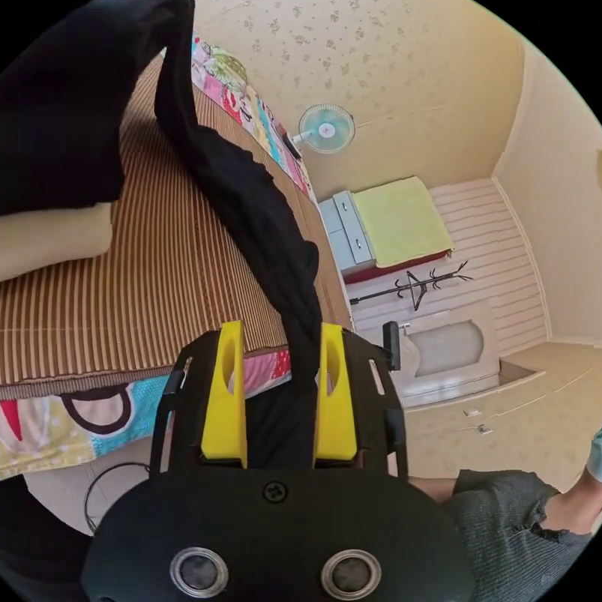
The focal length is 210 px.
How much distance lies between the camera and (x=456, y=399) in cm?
143.2

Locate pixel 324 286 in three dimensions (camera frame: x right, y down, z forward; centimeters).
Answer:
(11.5, -6.8, 101.3)

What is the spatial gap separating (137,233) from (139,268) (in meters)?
0.054

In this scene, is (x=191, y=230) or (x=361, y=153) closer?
(x=191, y=230)

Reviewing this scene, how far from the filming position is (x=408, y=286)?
7.666 feet

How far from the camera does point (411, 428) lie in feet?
4.038

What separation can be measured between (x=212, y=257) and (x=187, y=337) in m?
0.169

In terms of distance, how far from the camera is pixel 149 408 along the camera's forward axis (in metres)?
0.181

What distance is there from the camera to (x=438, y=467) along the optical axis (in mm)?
733

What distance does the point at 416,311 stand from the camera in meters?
2.423

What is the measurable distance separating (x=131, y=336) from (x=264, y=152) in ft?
3.223

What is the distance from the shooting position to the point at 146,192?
25.6 centimetres

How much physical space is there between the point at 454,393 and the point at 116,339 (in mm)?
3137

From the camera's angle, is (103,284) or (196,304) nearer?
(103,284)

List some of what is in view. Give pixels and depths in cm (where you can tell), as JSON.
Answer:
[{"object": "patterned bedsheet", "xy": [34, 424]}, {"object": "cream pillow", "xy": [12, 244]}, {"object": "fan", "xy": [327, 129]}, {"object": "mat", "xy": [169, 259], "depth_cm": 27.4}, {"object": "dresser", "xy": [386, 223], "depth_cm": 229.3}, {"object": "coat rack", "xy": [417, 287], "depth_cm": 235.7}]

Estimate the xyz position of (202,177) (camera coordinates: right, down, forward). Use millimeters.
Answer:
(-194, -258, 366)

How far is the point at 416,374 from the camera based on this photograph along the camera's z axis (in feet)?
7.763

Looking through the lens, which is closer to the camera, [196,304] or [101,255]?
[101,255]
